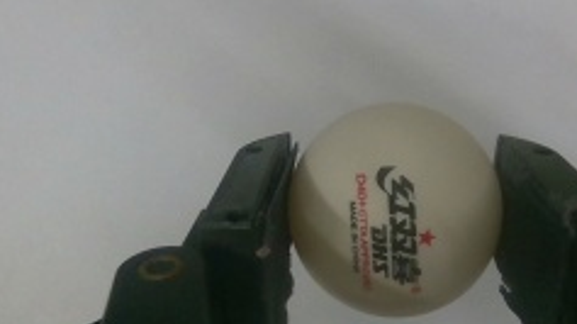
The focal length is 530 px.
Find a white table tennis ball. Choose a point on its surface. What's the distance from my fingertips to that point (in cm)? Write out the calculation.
Where the fingertips would meet: at (381, 181), depth ≈ 11.2 cm
White table tennis ball: at (410, 169), depth ≈ 7.7 cm
Forward = object depth − fingertip depth = 7.7 − 11.2 = -3.5 cm
Right of the fingertips ≈ 0.1 cm
Down from the fingertips ≈ -0.4 cm
Straight-line distance = √(forward² + right² + down²) = √((-3.5)² + 0.1² + (-0.4)²) = 3.5 cm
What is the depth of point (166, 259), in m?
0.073
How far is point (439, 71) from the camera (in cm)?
22.9
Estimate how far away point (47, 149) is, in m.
0.214
